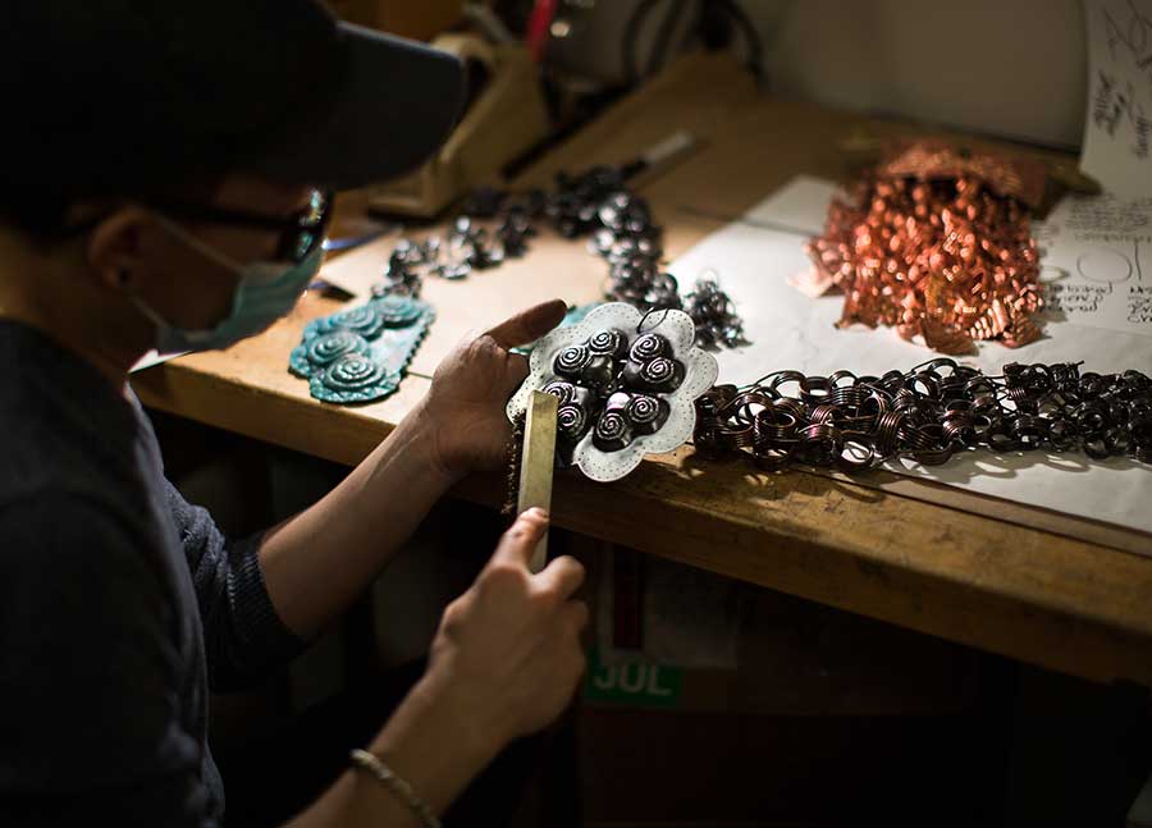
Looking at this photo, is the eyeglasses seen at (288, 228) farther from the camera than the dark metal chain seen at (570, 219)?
no
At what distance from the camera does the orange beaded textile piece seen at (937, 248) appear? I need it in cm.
143.2 centimeters
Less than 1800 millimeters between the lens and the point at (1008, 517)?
yes
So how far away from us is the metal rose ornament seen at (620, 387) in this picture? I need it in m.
1.179 meters
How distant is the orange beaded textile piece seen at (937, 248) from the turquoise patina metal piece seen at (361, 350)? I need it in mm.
502 millimeters
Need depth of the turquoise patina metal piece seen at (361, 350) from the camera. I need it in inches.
52.3 inches
